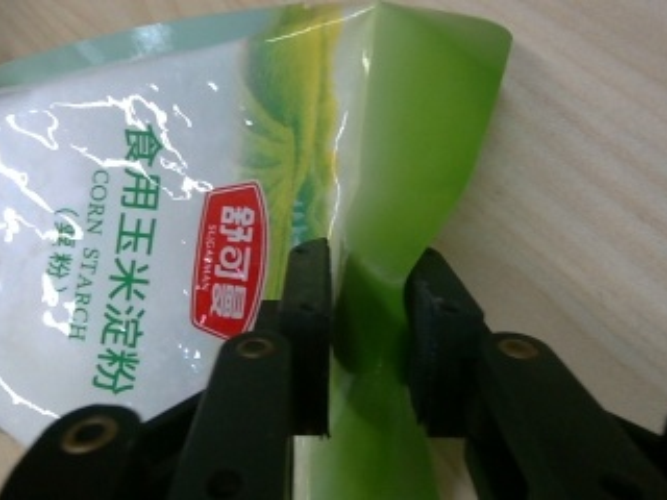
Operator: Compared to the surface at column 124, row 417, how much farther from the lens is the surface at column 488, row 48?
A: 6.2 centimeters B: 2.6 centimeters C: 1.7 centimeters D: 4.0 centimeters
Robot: D
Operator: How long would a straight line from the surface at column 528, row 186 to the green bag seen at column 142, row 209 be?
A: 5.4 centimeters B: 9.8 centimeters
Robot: B
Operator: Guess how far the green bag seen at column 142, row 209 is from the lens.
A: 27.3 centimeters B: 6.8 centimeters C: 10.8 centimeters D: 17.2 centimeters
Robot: C
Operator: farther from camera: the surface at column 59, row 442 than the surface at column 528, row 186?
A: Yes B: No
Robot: B
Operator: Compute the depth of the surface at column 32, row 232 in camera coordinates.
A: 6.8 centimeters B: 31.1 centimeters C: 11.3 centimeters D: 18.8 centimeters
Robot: C
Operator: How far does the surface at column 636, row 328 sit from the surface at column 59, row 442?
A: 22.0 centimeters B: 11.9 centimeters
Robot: B
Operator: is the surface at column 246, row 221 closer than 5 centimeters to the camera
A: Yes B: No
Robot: B
